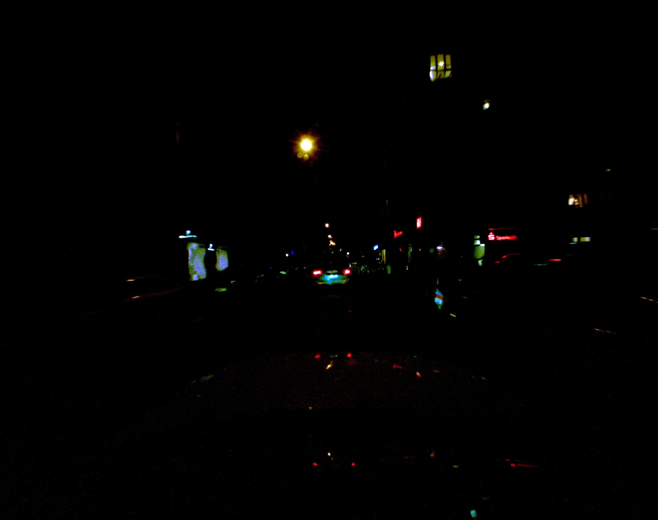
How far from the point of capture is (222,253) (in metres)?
21.0

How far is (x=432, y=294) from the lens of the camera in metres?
5.28

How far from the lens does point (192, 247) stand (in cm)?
1730

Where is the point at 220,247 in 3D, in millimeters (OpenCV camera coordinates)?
(-9523, -912, 20736)

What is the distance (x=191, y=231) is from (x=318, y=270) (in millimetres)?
8304

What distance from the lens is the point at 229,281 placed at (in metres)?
11.7

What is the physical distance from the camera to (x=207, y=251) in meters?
17.6

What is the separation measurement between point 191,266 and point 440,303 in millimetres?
17116

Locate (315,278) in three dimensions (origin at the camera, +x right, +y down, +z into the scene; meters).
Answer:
(-0.88, 0.96, 11.80)

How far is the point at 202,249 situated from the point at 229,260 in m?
4.00

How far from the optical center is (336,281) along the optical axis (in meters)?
11.7

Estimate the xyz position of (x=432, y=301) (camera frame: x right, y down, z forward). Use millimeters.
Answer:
(2111, 903, 5271)

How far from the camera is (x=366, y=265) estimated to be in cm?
2634

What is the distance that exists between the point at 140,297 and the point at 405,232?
22178 millimetres

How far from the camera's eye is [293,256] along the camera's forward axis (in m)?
51.9

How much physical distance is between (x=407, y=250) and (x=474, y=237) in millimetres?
7512

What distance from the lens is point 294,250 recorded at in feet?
182
